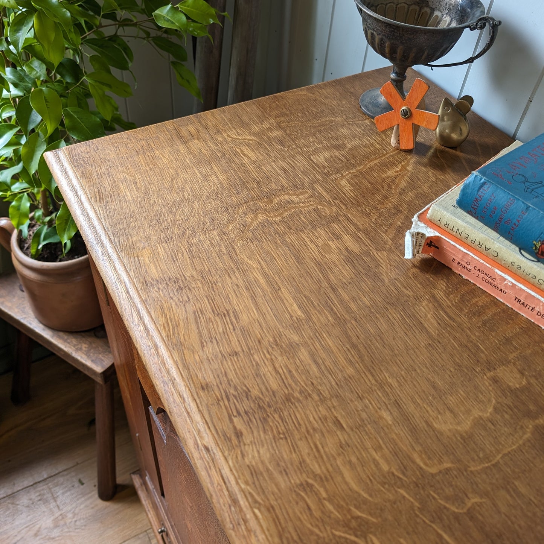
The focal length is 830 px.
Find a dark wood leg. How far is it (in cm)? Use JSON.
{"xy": [105, 439], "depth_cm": 149.8}
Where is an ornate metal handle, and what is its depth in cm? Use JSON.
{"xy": [486, 47], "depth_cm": 107.9}
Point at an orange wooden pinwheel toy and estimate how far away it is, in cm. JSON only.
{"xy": [406, 113], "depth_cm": 107.8}
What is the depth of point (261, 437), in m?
0.825
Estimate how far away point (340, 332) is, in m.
0.902
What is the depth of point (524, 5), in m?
1.096
